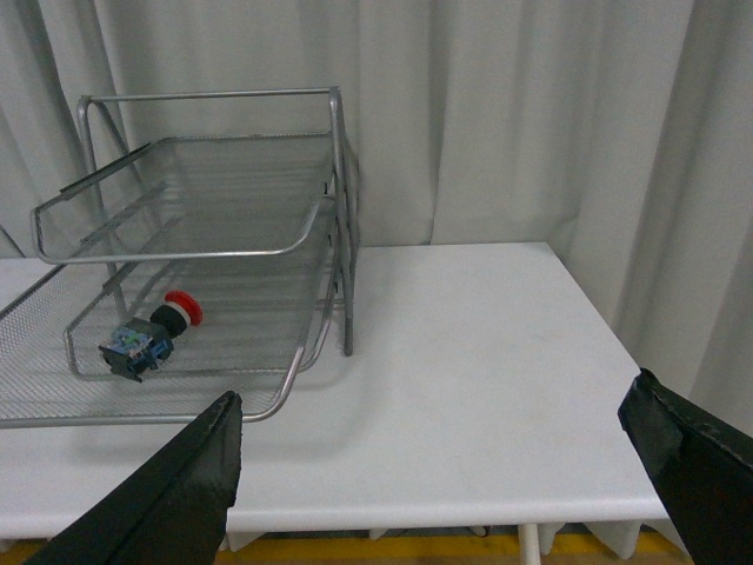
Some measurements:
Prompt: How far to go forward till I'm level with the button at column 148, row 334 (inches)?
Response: About 8.9 inches.

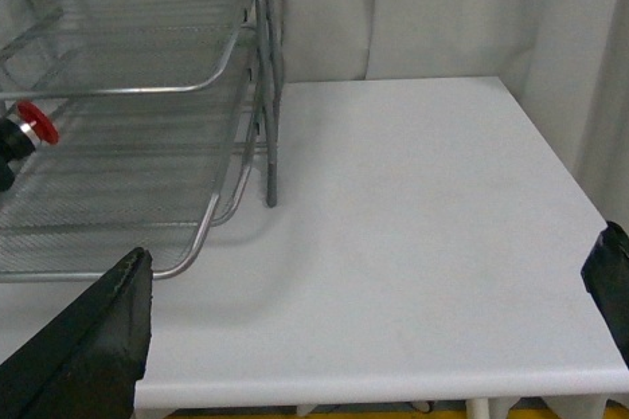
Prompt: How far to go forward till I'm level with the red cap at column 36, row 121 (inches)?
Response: About 10.5 inches.

